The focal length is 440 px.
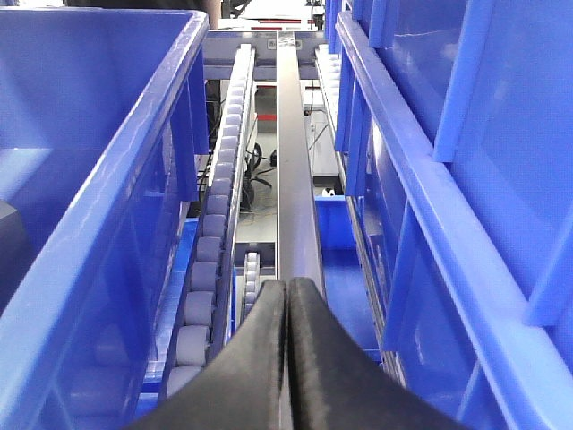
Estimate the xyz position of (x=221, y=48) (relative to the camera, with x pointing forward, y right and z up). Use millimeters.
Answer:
(987, -143, 337)

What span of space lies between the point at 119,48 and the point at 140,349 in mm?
348

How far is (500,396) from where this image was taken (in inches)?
4.95

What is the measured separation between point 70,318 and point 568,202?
161 millimetres

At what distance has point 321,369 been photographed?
75mm

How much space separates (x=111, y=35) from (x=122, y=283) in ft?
1.144

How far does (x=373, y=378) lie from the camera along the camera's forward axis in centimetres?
7.2

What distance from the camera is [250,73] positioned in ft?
2.803

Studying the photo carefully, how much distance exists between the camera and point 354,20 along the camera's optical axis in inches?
18.28

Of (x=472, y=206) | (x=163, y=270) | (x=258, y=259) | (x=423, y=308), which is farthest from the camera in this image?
(x=258, y=259)

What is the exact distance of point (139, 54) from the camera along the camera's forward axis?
49.4 cm

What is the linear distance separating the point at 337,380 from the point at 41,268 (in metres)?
0.131

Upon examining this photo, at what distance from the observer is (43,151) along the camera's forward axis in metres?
0.551

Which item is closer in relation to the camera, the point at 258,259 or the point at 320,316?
the point at 320,316

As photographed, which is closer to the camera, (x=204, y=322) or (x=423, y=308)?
(x=423, y=308)

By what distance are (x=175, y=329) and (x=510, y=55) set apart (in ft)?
0.971

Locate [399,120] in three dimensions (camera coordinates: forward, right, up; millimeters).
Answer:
(263, 67, 47)

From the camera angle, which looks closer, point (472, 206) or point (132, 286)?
point (472, 206)

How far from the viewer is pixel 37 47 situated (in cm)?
48.7

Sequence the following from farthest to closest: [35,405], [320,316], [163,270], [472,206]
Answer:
1. [163,270]
2. [472,206]
3. [35,405]
4. [320,316]

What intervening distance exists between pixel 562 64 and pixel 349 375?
0.385 ft

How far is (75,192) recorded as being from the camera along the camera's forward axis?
486 millimetres

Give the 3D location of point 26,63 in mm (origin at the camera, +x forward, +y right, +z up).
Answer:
(497, -289, 153)
